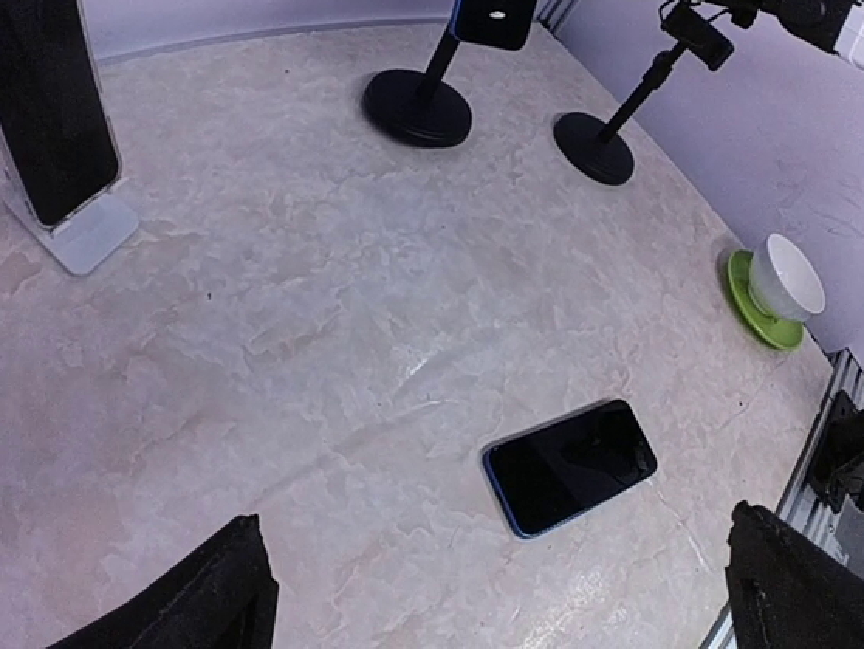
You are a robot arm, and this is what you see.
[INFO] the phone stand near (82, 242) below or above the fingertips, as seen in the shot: above
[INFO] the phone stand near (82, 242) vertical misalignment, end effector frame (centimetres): down: 2.2
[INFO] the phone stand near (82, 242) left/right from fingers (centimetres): left: 27.7
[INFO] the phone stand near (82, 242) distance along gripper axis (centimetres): 21.7
